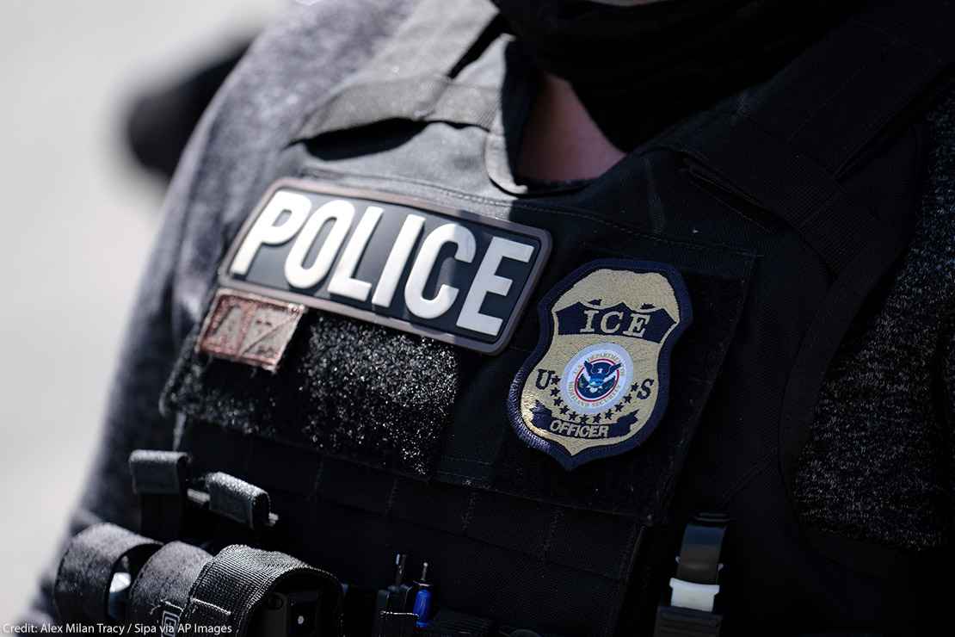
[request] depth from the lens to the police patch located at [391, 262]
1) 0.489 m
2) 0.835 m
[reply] 2
